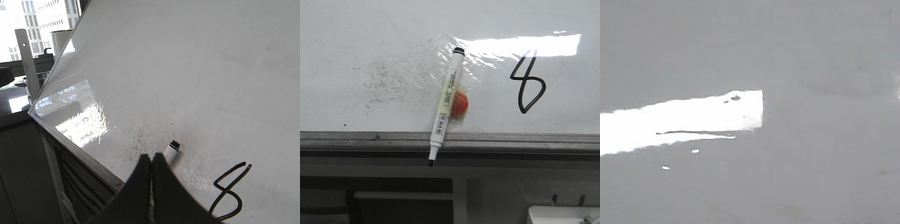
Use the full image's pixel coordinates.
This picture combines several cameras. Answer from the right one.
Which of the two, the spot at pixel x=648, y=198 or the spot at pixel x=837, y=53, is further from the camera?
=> the spot at pixel x=837, y=53
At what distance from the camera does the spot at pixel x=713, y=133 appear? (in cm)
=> I'd estimate 38.3cm.
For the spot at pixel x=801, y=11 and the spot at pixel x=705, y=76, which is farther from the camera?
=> My answer is the spot at pixel x=801, y=11.
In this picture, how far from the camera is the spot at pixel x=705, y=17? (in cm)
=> Roughly 43.1cm.
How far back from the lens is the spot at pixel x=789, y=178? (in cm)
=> The spot at pixel x=789, y=178 sits about 38.9cm away.
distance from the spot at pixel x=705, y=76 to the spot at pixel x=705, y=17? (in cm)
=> Roughly 5.4cm.
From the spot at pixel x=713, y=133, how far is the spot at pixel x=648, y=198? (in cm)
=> That's roughly 6.5cm.
